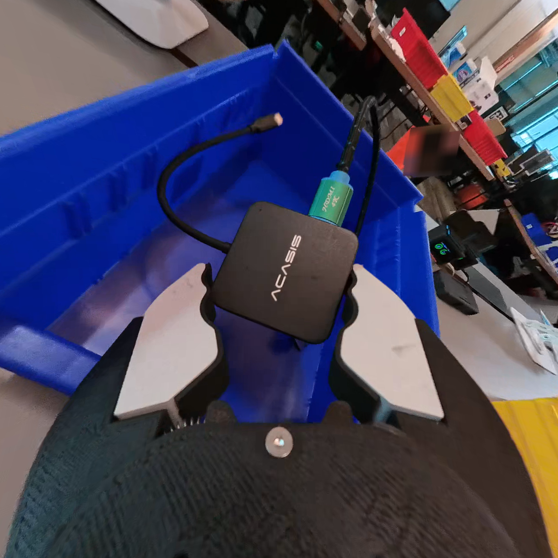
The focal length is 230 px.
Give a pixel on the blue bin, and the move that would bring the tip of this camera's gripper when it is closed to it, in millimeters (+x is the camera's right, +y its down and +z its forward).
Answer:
(90, 181), offset (-77, -32, -49)

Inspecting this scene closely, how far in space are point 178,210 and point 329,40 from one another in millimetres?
1538

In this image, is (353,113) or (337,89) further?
(353,113)

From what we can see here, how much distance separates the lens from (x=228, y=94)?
0.543 ft

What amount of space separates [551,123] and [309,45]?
543.5 cm

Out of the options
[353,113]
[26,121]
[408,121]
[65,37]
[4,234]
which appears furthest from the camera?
[408,121]

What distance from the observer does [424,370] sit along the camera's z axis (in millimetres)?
69

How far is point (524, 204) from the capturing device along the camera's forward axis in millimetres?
2572

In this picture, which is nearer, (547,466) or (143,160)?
(143,160)

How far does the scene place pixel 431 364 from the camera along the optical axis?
0.071 metres

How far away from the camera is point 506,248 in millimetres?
2546

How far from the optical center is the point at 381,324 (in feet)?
0.280

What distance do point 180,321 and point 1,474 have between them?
0.112 metres

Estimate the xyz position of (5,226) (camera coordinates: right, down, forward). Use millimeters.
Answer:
(-87, -17, 75)

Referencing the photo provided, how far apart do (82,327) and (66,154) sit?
0.100 m

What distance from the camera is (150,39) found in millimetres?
261

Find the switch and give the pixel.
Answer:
(285,271)

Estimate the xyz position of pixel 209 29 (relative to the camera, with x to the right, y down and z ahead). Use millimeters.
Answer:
(-104, -370, 347)

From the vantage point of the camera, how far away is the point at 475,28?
16.303 ft
